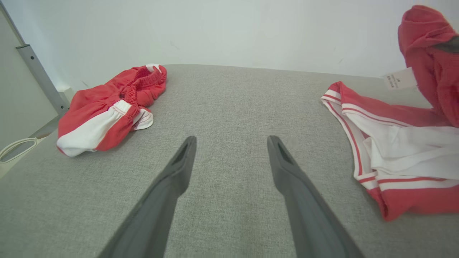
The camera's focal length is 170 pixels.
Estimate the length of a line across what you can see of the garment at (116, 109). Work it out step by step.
Actual size ≈ 17.6 cm
Edge pixels: (58, 136), (165, 88)
Size in pixels = √((165 − 58)² + (136 − 88)²) = 117 px
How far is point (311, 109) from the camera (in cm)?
27.5
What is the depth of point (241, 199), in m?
0.176
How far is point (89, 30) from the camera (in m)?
0.613
